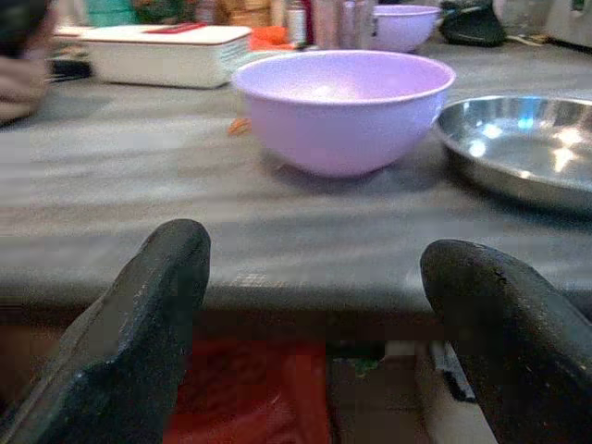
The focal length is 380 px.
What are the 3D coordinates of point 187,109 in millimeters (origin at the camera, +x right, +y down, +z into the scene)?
(-119, -120, 398)

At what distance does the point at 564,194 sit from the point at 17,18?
1.409ft

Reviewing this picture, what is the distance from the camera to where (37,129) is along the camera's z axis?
0.362 m

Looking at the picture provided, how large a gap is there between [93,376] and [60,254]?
183 millimetres

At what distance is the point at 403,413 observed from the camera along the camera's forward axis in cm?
85.4

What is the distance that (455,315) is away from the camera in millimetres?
88

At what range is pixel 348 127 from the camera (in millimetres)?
202

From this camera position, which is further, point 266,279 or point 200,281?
point 266,279

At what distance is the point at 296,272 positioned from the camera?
0.616ft

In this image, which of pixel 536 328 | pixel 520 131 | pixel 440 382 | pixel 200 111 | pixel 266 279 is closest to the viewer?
pixel 536 328

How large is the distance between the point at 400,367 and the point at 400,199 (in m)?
0.812

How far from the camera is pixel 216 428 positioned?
41.2 cm

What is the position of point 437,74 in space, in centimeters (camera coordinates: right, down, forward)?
(9.4, -10.1, 25.5)

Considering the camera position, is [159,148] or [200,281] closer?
[200,281]

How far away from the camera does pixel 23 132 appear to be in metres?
0.356

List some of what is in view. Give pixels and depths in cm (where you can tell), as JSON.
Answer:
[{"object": "steel plate", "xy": [523, 148], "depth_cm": 27.1}, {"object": "lilac bowl", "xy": [343, 106]}]

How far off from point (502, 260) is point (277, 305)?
12.3cm

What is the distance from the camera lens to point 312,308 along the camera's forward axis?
7.26 inches
